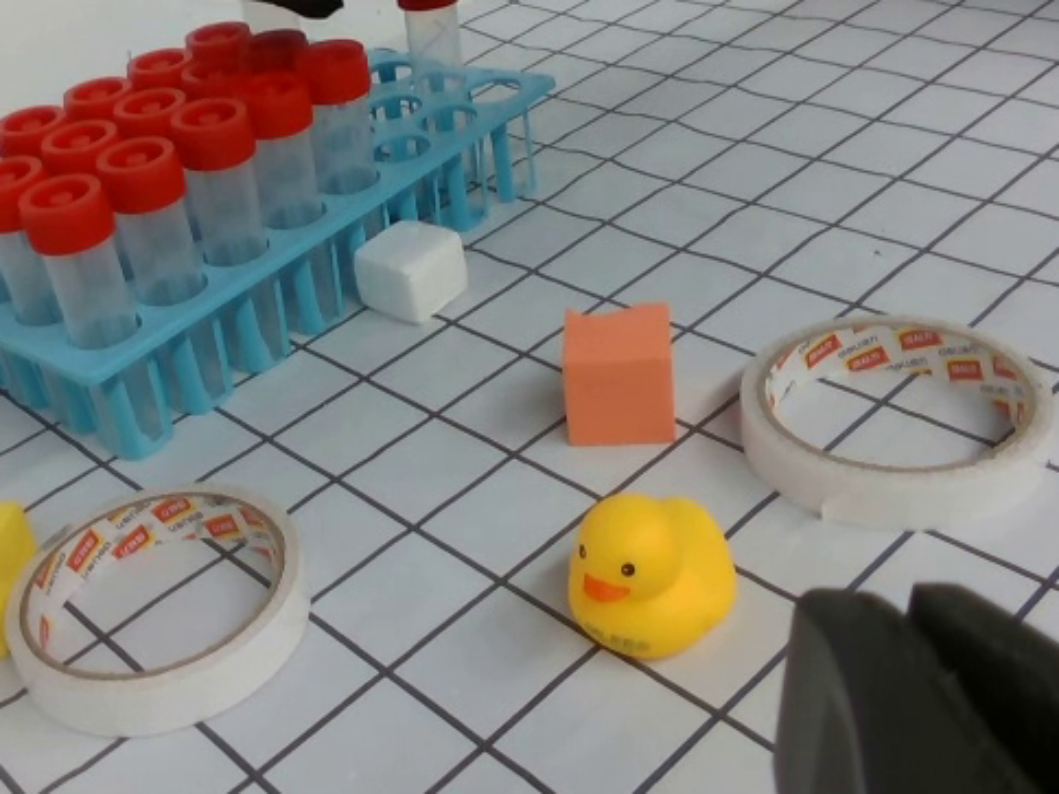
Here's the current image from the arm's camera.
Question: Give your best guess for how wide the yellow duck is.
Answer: About 0.049m.

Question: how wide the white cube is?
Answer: About 0.048m.

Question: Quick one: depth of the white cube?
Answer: About 0.545m.

